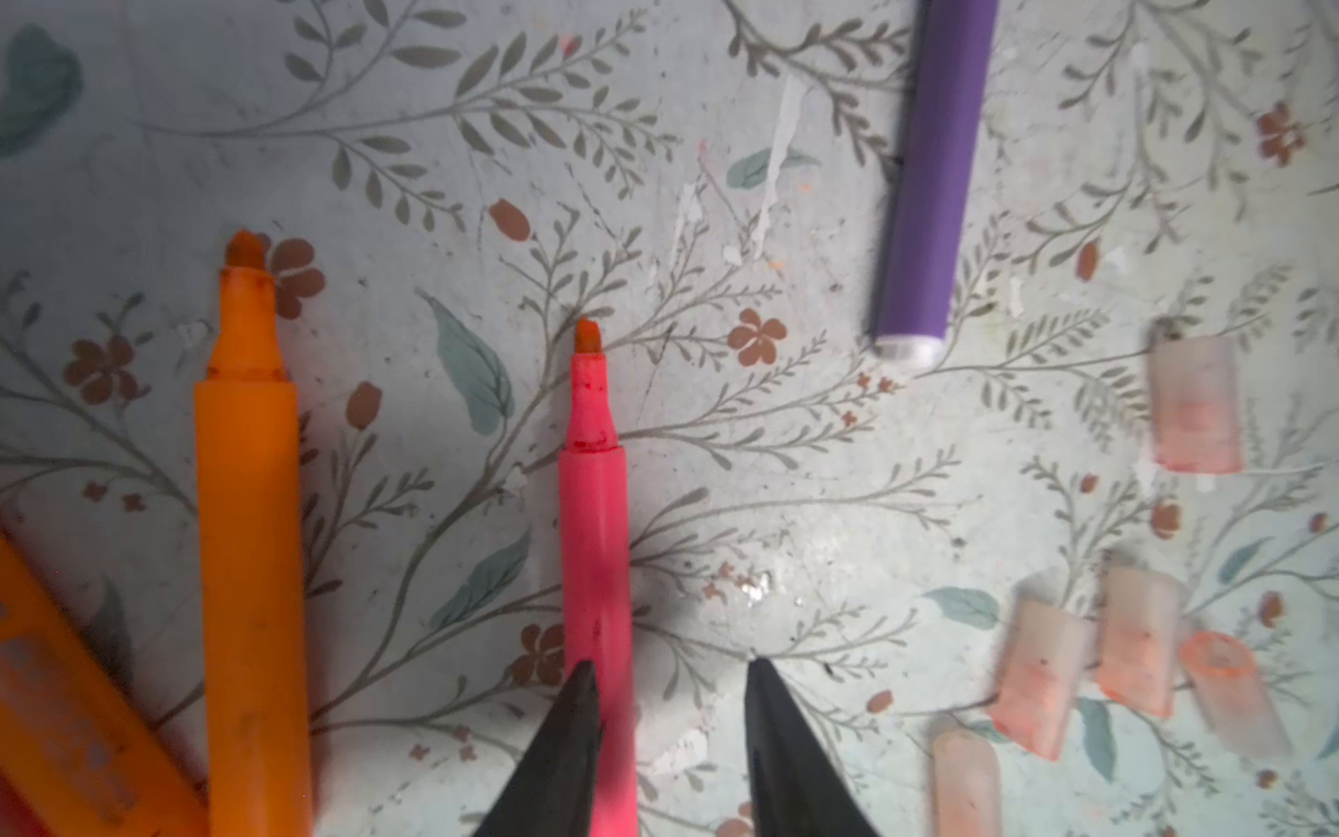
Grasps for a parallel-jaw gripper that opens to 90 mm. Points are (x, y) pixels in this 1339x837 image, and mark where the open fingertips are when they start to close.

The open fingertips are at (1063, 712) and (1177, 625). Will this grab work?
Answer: Yes

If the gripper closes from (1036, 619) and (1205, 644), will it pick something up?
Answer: No

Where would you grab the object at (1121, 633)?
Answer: [[1114, 734], [1127, 527]]

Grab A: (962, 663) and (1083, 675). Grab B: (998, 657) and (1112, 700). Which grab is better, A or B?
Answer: A

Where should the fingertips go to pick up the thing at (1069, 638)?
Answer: [[956, 654], [1080, 710]]

